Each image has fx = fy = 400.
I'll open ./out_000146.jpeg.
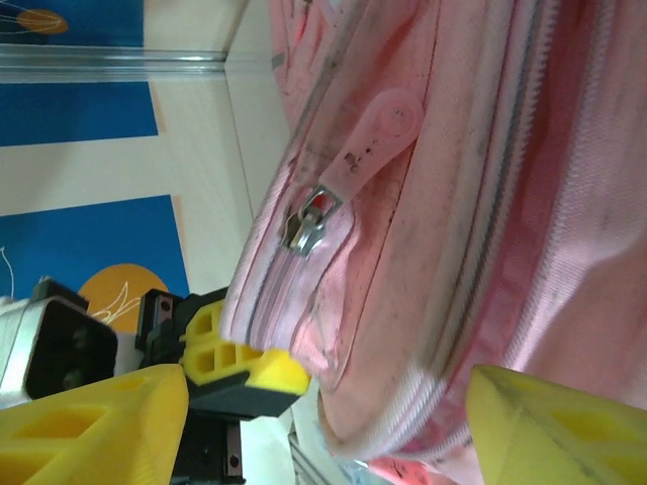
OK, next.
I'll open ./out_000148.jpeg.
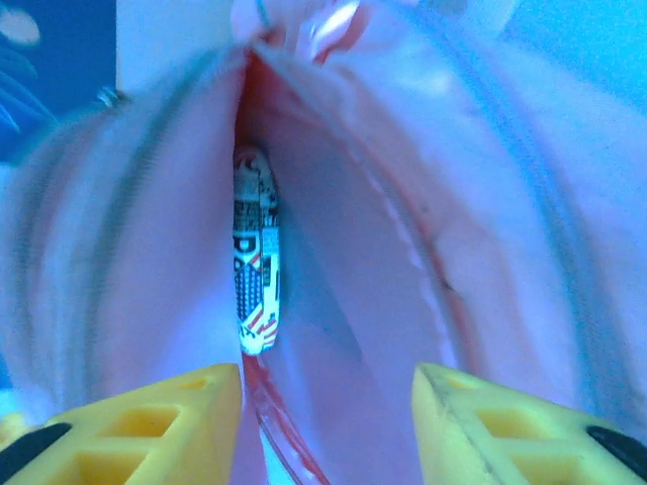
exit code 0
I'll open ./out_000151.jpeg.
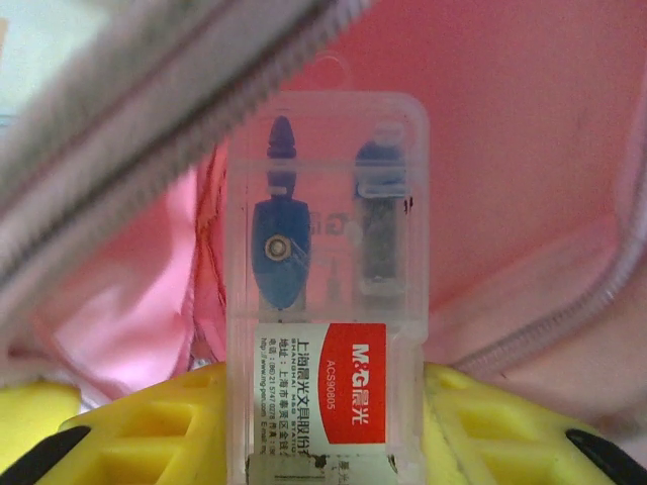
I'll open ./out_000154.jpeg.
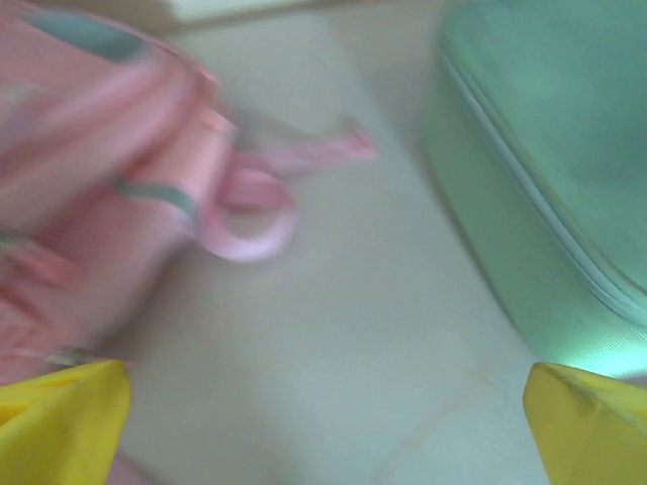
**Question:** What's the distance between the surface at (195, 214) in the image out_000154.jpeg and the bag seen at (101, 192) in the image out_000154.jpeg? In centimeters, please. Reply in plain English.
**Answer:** The distance separating the surface at (195, 214) in the image out_000154.jpeg and the bag seen at (101, 192) in the image out_000154.jpeg is roughly 5.3 cm.

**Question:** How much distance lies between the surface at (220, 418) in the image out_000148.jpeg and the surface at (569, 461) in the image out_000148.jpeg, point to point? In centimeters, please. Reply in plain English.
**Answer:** distance from the surface at (220, 418) in the image out_000148.jpeg to the surface at (569, 461) in the image out_000148.jpeg is roughly 6.0 cm

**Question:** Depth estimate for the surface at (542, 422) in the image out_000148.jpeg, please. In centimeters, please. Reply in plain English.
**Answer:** The distance from the camera to the surface at (542, 422) in the image out_000148.jpeg comes out to 6.6 cm.

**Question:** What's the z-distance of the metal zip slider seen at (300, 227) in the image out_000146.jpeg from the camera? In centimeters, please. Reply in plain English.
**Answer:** Along the camera's viewing axis, the metal zip slider seen at (300, 227) in the image out_000146.jpeg is 9.7 cm out.

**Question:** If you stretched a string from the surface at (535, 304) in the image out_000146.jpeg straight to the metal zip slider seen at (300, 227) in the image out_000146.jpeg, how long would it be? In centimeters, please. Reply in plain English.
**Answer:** Measured point to point, the surface at (535, 304) in the image out_000146.jpeg and the metal zip slider seen at (300, 227) in the image out_000146.jpeg are 6.0 cm apart.

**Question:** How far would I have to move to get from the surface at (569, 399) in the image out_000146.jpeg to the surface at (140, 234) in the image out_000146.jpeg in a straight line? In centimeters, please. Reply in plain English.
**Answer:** A string stretched from the surface at (569, 399) in the image out_000146.jpeg to the surface at (140, 234) in the image out_000146.jpeg would measure 70.8 cm.

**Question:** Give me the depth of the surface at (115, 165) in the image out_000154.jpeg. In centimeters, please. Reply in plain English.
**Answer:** The depth of the surface at (115, 165) in the image out_000154.jpeg is 22.9 cm.

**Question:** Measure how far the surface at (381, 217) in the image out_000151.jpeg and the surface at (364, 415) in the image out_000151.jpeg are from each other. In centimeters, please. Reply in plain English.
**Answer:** The 3D distance between the surface at (381, 217) in the image out_000151.jpeg and the surface at (364, 415) in the image out_000151.jpeg comes to 4.4 cm.

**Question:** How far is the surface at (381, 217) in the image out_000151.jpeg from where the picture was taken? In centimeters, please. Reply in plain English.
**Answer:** The distance from the camera to the surface at (381, 217) in the image out_000151.jpeg is 9.4 cm.

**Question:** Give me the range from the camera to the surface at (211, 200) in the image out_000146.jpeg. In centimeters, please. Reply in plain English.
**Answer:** The camera is separated from the surface at (211, 200) in the image out_000146.jpeg by 73.6 cm.

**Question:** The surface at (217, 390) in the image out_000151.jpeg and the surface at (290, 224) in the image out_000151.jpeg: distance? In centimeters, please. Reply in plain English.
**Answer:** The surface at (290, 224) in the image out_000151.jpeg lies at a distance from the surface at (217, 390) in the image out_000151.jpeg of about 3.8 cm.

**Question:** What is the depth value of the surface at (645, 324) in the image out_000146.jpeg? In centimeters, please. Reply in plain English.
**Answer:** The camera sees the surface at (645, 324) in the image out_000146.jpeg at a depth of 9.0 cm.

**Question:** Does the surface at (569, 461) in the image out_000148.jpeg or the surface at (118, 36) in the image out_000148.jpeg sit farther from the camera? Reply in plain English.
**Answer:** Of the surface at (569, 461) in the image out_000148.jpeg and the surface at (118, 36) in the image out_000148.jpeg, the one farther from the camera is the surface at (118, 36) in the image out_000148.jpeg.

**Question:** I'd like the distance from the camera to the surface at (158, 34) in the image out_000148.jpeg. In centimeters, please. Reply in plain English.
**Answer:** The distance from the camera to the surface at (158, 34) in the image out_000148.jpeg is 46.3 cm.

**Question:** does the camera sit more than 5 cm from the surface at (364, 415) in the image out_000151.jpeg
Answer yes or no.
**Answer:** Yes.

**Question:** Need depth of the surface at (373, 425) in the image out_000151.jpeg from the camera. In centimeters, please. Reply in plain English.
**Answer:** The range from the camera to the surface at (373, 425) in the image out_000151.jpeg is 8.1 cm.

